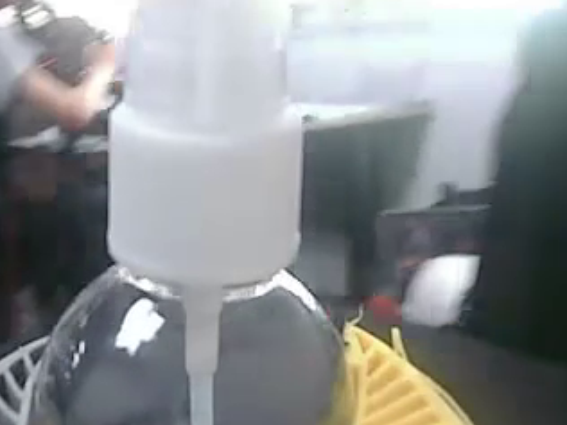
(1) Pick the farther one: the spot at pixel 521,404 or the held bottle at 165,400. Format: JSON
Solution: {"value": "spot at pixel 521,404"}
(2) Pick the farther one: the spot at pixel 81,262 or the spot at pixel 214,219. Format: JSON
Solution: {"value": "spot at pixel 81,262"}
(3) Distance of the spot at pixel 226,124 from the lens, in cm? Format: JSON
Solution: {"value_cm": 9.4}
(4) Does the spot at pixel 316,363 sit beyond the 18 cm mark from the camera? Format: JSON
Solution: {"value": false}
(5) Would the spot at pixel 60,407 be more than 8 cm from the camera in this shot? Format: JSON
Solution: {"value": true}
